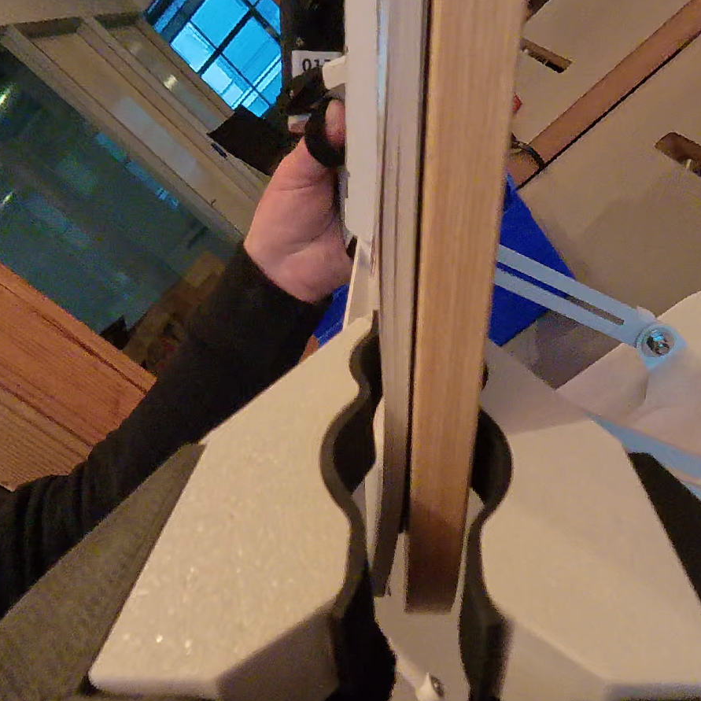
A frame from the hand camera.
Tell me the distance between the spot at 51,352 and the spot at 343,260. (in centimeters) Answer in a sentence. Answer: The distance from the spot at 51,352 to the spot at 343,260 is 58.3 cm.
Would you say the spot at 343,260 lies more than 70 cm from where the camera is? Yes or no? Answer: no
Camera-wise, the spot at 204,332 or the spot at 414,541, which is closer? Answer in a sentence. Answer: Comparing the spot at 204,332 with the spot at 414,541, the nearer to the camera is the spot at 414,541.
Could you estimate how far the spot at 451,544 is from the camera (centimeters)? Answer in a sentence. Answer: The distance from the camera to the spot at 451,544 is 10.3 cm.
